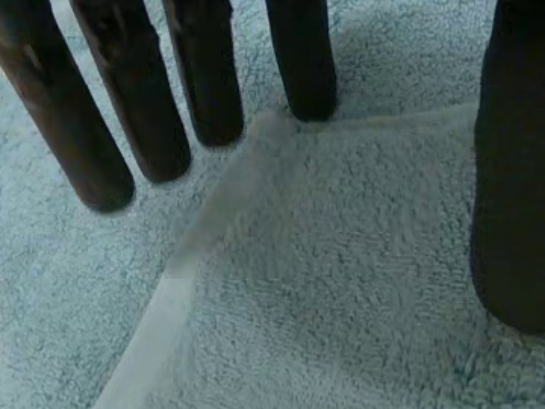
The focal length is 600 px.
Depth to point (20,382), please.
0.222 metres.
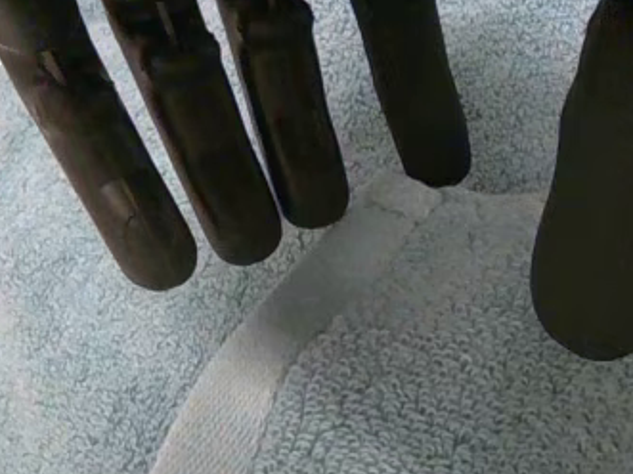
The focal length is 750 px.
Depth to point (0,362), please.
0.252 metres.
